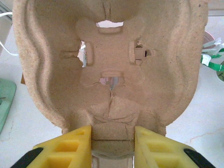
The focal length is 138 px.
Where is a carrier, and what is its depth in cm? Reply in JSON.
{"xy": [108, 62], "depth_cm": 11.4}
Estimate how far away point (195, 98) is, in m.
0.416
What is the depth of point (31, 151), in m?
0.060
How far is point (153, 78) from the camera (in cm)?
10.0
